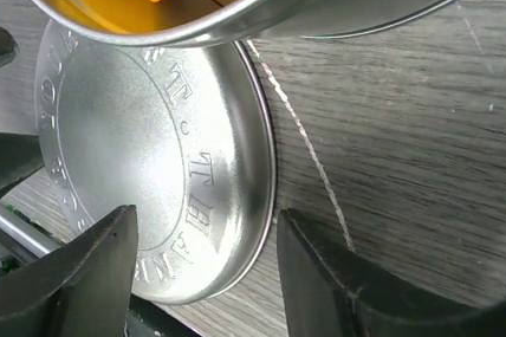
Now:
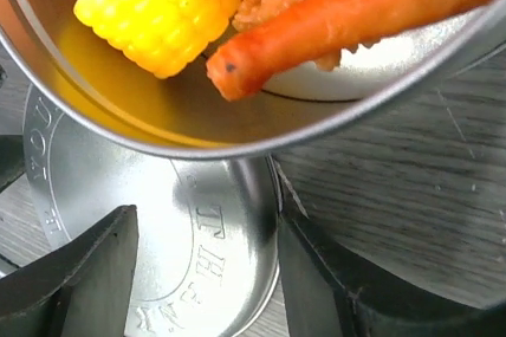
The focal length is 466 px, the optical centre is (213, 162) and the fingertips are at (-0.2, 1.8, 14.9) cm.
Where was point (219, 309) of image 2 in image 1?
[206, 258]
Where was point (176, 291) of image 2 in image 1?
[167, 240]
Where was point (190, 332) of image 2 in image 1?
[180, 283]
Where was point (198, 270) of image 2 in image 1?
[187, 219]
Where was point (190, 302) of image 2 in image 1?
[180, 251]
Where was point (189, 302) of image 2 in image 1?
[179, 251]
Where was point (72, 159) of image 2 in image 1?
[79, 110]
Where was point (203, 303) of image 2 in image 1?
[192, 252]
